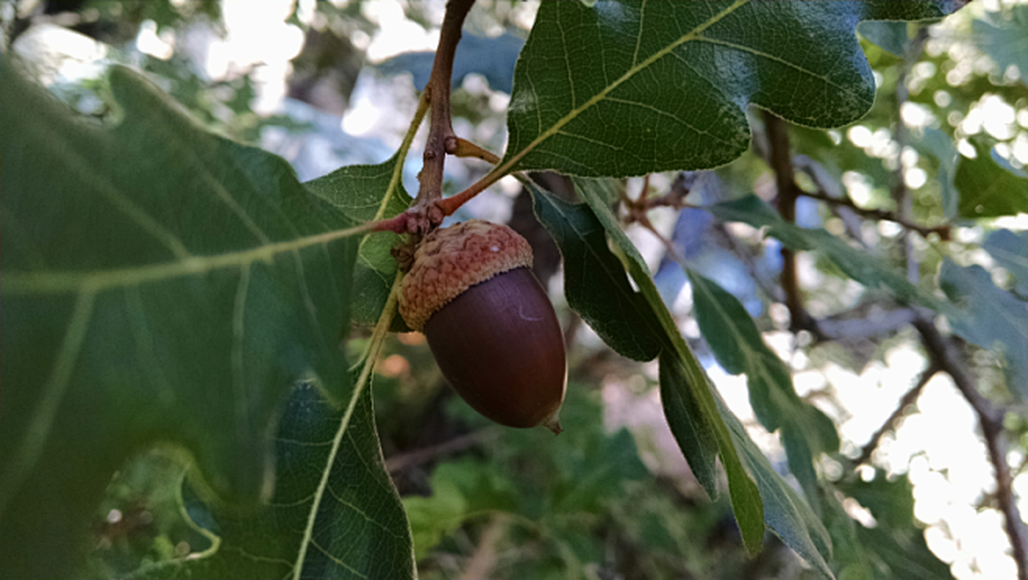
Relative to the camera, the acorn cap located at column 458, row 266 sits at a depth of 7.2 cm.
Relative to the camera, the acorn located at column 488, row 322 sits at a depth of 7.2 cm.
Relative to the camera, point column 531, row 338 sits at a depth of 7.2 cm.
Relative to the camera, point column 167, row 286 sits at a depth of 4.8 cm.
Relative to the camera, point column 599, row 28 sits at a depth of 6.6 cm.
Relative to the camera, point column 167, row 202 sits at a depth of 4.9 cm.
